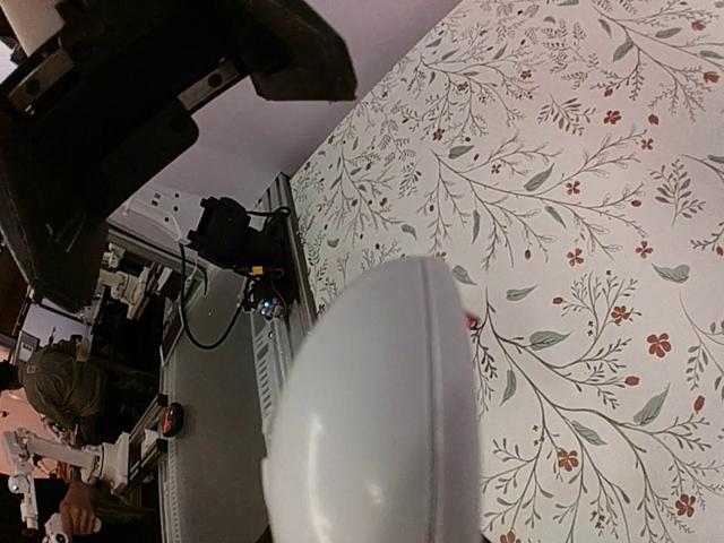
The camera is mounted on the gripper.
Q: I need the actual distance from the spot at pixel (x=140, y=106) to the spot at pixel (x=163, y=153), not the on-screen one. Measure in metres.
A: About 0.02 m apart.
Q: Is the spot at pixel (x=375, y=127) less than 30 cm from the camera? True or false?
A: false
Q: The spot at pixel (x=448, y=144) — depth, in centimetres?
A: Maybe 41 cm.
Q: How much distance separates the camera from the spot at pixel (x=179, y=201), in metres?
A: 0.46 m.
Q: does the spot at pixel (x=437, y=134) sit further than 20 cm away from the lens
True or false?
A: true
